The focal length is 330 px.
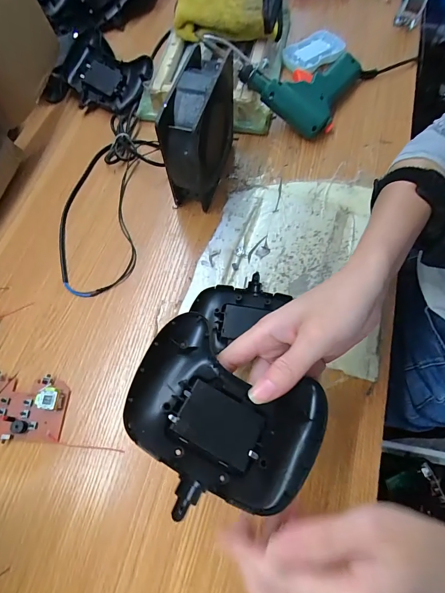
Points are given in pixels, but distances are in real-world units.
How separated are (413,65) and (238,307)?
46.9 centimetres

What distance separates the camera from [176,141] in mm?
313

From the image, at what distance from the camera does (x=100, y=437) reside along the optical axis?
303mm

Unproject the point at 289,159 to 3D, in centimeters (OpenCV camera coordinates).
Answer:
(8.7, -17.7, 42.6)

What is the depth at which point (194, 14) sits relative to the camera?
44.6cm

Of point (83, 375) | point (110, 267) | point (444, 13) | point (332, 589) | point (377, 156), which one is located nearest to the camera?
point (332, 589)

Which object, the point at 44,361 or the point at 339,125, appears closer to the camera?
the point at 44,361

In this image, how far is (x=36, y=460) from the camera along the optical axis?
0.30 meters

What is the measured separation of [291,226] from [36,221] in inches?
11.97

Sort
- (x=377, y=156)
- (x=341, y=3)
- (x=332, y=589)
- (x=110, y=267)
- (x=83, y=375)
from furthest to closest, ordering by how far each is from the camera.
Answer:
1. (x=341, y=3)
2. (x=377, y=156)
3. (x=110, y=267)
4. (x=83, y=375)
5. (x=332, y=589)

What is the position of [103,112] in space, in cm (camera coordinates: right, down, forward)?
(-16.9, -26.2, 46.9)

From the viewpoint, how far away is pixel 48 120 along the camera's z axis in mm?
482

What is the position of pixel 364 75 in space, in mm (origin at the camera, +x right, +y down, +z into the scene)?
(203, -318, 474)

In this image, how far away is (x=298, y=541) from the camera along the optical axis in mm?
176

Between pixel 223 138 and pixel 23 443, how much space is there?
39.2 centimetres

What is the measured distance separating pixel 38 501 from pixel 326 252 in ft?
1.21

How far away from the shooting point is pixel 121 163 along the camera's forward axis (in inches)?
16.68

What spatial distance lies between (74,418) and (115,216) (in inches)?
9.01

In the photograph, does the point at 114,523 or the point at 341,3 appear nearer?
the point at 114,523

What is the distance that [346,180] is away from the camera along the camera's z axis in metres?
0.41

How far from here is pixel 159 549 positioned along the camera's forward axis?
26.9cm

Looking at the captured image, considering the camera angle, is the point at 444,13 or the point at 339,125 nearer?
the point at 339,125

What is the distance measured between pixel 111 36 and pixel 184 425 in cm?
66.2
